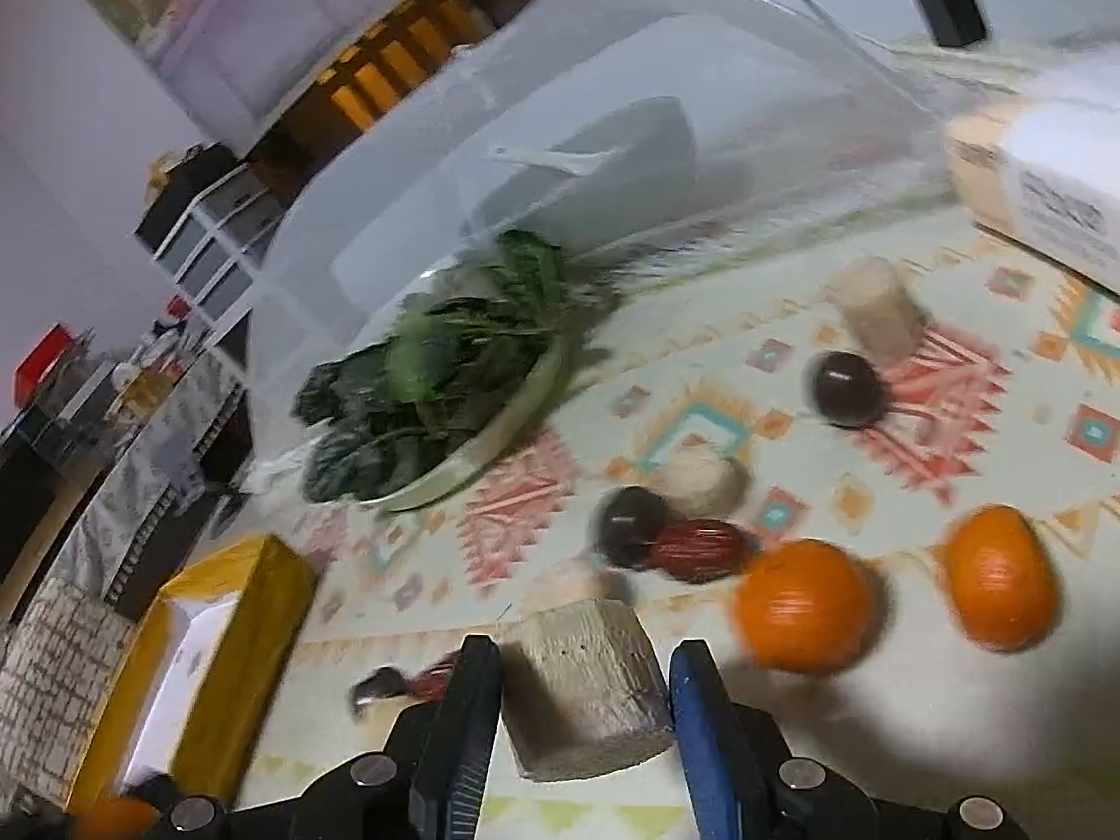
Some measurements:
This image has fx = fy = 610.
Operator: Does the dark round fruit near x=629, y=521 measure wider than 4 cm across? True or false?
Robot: False
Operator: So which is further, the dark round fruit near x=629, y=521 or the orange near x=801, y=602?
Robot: The dark round fruit is deeper.
